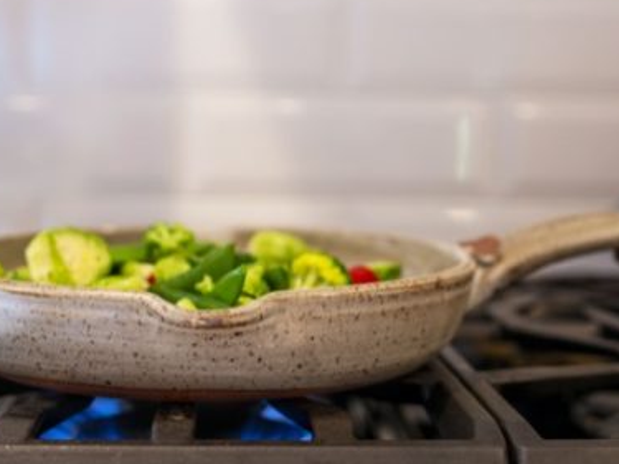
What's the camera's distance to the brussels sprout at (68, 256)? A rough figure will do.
Approximately 72 cm.
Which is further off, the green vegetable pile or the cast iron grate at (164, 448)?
The green vegetable pile.
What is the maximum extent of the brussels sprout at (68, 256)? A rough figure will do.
Approximately 4 cm.
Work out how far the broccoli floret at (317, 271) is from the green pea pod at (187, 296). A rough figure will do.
Approximately 9 cm.
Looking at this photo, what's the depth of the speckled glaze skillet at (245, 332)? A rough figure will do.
Approximately 61 cm.
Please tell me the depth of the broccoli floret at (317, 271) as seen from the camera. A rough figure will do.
Approximately 73 cm.
